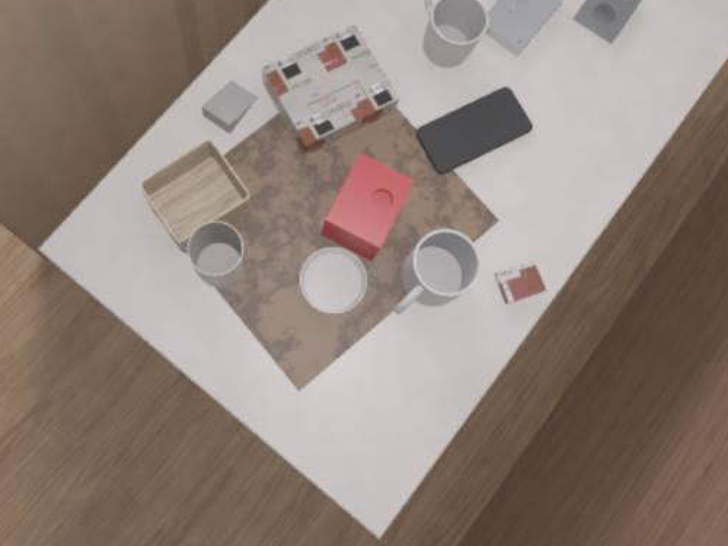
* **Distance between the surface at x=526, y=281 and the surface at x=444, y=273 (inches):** 4
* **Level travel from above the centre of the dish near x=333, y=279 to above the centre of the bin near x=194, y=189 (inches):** 8
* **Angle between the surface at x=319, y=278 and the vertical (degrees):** 90
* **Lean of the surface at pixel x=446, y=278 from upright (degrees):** 90
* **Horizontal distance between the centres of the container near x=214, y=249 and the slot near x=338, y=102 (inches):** 10
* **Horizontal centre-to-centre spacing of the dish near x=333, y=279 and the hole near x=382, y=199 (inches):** 4
